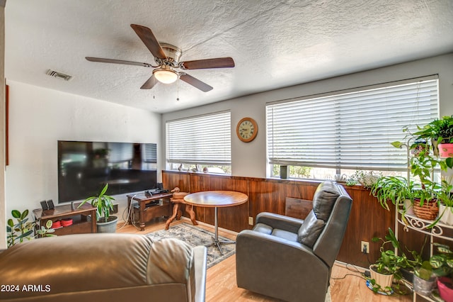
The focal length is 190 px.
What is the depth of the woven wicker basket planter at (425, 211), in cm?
158.5
